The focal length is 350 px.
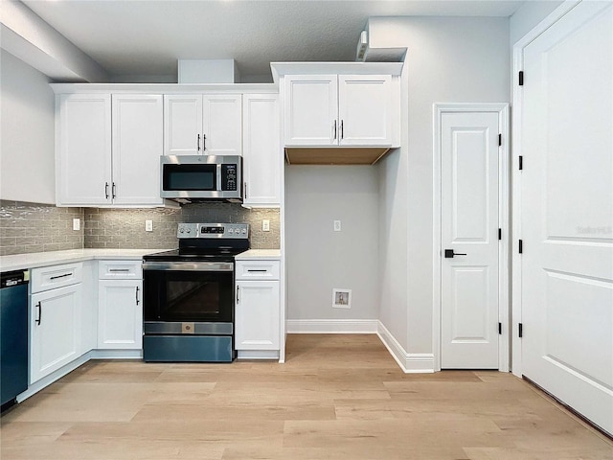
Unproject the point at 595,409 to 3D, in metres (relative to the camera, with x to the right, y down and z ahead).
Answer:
(1.64, 1.02, 2.02)

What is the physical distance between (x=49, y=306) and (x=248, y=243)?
5.63 ft

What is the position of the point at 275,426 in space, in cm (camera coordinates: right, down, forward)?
(-18, 113, 203)

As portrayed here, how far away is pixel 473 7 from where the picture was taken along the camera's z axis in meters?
2.65

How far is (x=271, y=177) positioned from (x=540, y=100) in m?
2.16

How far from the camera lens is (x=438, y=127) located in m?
2.79

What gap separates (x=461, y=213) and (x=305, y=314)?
6.34 ft

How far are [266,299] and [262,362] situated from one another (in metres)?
0.53

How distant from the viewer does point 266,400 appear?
7.68 ft

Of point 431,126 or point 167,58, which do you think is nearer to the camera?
point 431,126

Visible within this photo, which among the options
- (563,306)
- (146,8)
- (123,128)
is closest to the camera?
(563,306)

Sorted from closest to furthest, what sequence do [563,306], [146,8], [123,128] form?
[563,306]
[146,8]
[123,128]

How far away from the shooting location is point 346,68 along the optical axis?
9.50 ft

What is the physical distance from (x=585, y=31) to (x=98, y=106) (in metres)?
3.74

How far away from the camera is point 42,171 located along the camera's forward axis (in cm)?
308

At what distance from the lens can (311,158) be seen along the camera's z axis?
3477 mm

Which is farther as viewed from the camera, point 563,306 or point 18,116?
point 18,116

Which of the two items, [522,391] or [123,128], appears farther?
[123,128]

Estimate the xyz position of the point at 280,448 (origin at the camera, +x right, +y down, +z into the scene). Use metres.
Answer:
(-0.14, 1.13, 1.84)

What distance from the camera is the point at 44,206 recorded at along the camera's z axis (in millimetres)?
3203

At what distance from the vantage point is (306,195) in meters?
3.81

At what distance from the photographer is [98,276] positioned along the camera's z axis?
9.91 ft

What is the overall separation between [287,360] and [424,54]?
2735mm
